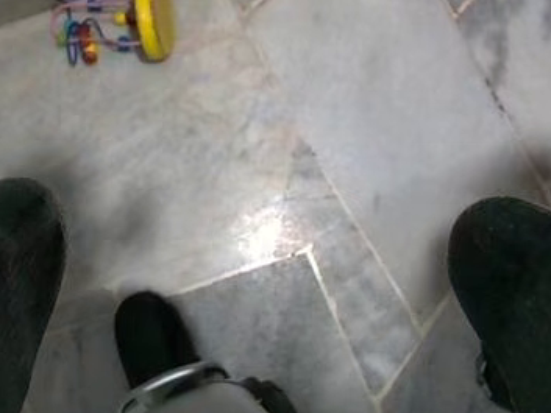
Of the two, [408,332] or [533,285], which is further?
[408,332]

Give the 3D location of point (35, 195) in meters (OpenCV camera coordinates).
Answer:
(-0.036, -0.002, 0.092)

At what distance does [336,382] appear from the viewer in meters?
0.680

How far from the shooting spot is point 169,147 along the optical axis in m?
0.661

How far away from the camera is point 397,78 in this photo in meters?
0.697

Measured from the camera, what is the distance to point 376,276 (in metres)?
0.688

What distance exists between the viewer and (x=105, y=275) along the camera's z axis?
25.64 inches

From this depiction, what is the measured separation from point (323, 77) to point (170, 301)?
287 millimetres

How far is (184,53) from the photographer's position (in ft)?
2.175

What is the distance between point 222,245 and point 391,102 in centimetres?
23.8

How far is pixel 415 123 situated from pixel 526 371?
63.0 centimetres

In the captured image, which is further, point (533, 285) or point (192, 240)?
point (192, 240)

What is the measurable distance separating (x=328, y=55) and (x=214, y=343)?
0.327m

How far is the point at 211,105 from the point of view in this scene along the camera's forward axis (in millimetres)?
667

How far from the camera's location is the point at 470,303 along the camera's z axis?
0.103 metres

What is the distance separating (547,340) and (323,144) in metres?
0.606

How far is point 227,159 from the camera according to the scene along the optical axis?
66.9 centimetres

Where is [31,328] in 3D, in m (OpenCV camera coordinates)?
(-0.034, 0.017, 0.087)

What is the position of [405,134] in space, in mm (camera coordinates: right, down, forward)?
(138, -78, 697)

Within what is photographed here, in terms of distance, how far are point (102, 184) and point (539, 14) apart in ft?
1.687

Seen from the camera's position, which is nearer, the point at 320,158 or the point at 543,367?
the point at 543,367
